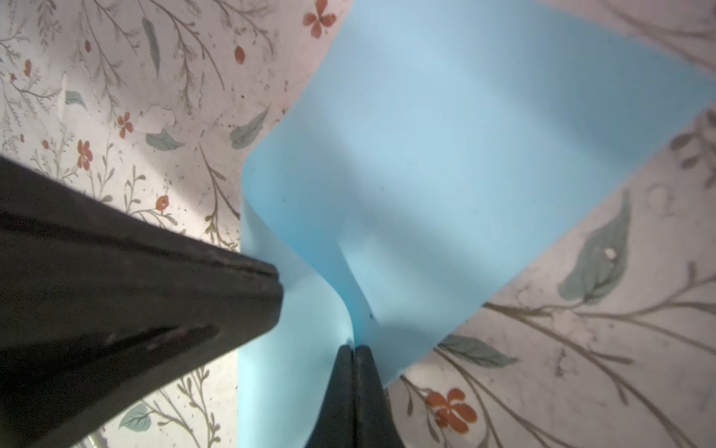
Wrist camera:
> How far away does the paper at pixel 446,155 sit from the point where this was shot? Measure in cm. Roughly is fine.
Its depth is about 8 centimetres.
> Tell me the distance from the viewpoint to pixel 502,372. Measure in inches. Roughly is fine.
Pixel 502,372 sits about 3 inches away.
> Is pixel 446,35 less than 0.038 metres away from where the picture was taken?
No
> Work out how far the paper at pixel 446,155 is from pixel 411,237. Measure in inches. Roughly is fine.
Estimated: 1 inch.
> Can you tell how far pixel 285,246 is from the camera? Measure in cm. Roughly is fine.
About 11 centimetres.
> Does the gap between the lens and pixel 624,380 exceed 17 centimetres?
No
